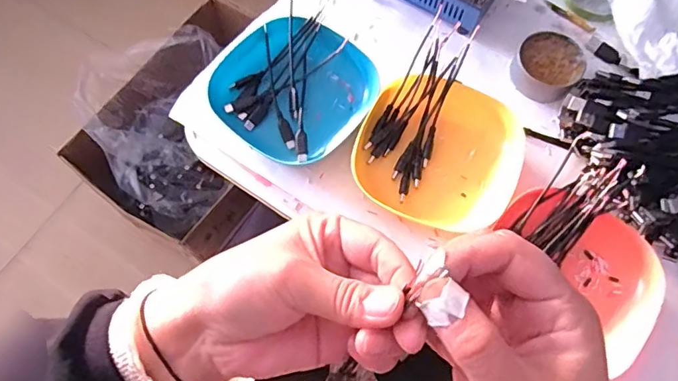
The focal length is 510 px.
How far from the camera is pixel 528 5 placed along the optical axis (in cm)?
54.0

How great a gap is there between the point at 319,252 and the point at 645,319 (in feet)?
0.969

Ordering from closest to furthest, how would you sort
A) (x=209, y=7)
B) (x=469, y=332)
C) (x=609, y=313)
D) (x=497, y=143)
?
1. (x=469, y=332)
2. (x=609, y=313)
3. (x=497, y=143)
4. (x=209, y=7)

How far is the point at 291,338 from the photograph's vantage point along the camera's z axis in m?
0.253

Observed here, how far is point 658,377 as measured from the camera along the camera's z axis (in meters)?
0.407

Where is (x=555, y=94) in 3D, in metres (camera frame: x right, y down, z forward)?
(0.210, -0.094, 0.494)

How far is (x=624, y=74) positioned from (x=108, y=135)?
64.1 cm

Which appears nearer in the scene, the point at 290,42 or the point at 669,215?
the point at 669,215

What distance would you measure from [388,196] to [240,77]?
18.2 centimetres

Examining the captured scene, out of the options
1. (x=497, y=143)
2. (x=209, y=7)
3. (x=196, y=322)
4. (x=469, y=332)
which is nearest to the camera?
(x=469, y=332)

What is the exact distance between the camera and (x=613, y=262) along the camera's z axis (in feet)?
1.423

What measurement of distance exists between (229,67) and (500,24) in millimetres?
283

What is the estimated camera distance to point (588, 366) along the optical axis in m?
0.210

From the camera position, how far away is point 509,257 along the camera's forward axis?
21.6 centimetres

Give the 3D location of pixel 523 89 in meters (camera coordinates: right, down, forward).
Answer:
(0.183, -0.100, 0.503)

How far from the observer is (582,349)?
0.687 feet

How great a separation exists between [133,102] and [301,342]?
2.174ft

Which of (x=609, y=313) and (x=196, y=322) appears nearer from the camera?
(x=196, y=322)

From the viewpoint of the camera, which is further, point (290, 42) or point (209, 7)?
point (209, 7)

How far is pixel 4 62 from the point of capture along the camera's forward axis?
136.3 centimetres

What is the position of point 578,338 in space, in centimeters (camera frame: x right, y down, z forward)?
(9.9, 6.2, 21.0)

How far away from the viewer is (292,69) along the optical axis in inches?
19.07

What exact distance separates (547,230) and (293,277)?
0.277 metres
